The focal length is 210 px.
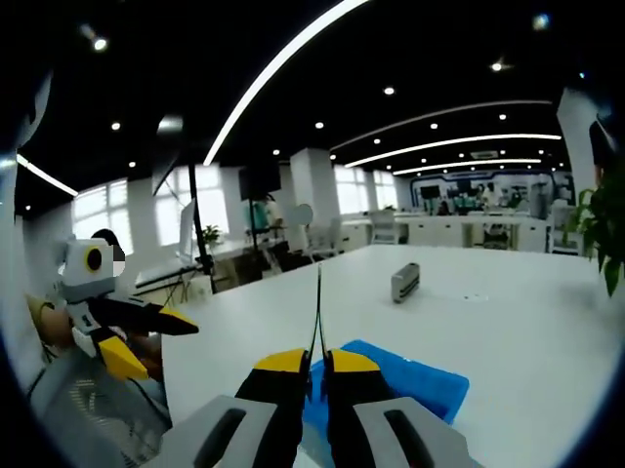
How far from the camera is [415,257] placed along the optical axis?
799 mm

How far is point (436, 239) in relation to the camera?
2.299 meters

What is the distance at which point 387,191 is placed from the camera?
5.314 metres

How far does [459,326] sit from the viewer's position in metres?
0.296

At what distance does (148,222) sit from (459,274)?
14.980ft

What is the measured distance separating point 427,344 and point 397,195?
19.171 ft

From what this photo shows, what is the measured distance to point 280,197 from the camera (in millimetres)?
4720

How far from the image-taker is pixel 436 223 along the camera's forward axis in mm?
2270

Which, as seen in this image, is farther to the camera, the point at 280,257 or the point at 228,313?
the point at 280,257

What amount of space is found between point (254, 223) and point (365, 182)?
4.589 m

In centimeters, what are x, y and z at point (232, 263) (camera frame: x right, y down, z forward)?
(-120.8, 18.4, 288.0)

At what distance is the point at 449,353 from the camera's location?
0.786 ft

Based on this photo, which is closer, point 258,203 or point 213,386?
point 213,386

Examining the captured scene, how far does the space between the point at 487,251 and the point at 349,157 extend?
5058 mm

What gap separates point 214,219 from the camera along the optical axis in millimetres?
3959

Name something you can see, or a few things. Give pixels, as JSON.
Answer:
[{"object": "tweezers", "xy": [317, 307]}]

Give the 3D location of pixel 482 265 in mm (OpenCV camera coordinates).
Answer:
(594, 51, 552)

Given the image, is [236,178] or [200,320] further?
[236,178]
